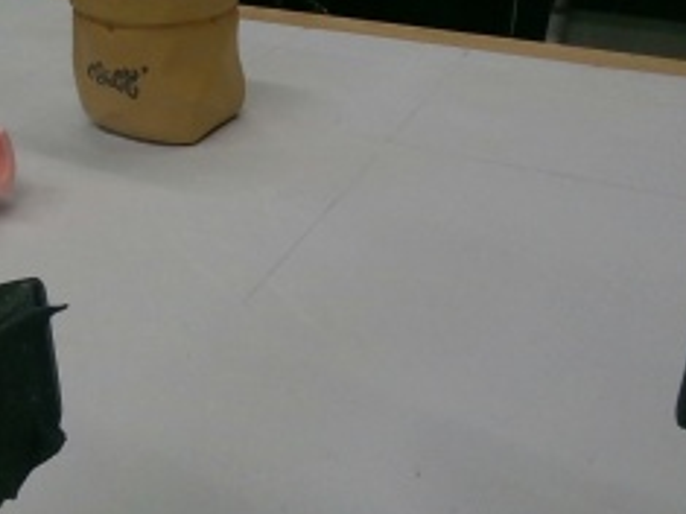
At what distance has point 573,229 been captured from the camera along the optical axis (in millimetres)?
252

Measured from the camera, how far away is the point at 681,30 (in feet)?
4.94

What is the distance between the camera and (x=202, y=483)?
0.16 metres

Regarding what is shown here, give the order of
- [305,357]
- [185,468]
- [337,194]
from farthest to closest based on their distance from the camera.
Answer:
[337,194]
[305,357]
[185,468]

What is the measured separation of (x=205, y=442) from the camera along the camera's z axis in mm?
167

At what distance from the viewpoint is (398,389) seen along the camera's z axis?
184 mm

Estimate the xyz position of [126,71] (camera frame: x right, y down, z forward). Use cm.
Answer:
(-9.8, -8.4, 28.7)

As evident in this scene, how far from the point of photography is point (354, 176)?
0.28m

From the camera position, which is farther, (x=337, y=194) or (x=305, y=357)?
(x=337, y=194)

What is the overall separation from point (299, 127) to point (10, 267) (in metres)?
0.16

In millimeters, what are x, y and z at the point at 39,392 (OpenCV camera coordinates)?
(-38, 17, 76)

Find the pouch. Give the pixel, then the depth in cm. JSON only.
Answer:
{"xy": [156, 45], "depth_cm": 28.0}

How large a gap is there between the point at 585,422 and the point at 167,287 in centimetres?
14.0

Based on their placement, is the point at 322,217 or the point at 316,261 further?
the point at 322,217

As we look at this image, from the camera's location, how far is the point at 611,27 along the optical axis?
5.107 feet

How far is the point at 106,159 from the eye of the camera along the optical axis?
29.6 centimetres

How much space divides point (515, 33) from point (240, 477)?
1646 millimetres

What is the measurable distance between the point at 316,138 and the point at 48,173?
12.6cm
